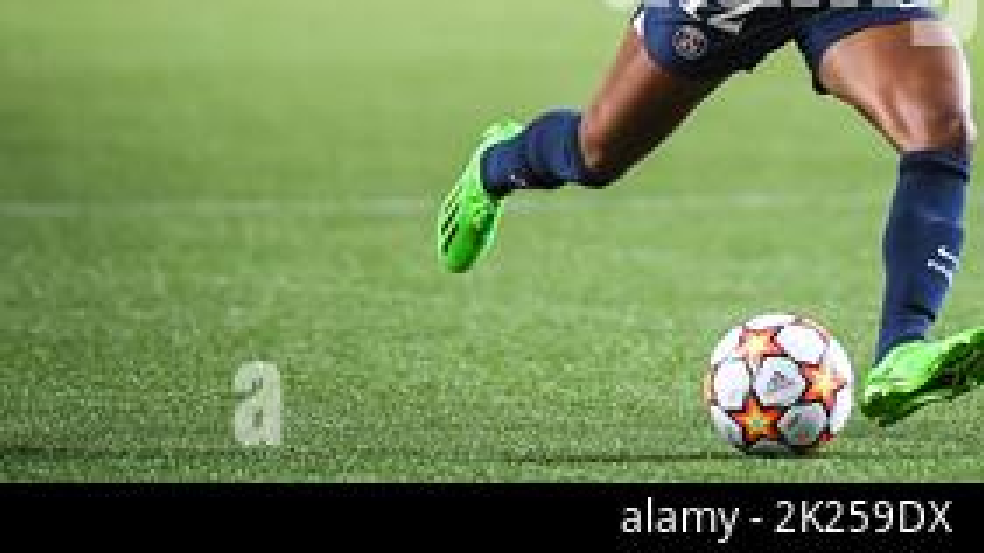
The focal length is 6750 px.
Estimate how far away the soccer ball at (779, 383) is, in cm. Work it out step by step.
Endpoints: (703, 383), (856, 383)
True size ≈ 28.6 cm
Apparent size = 856 − 703 = 153 px
Depth = focal length × true size / apparent size = 6750 × 28.6 / 153 = 1261.8 cm
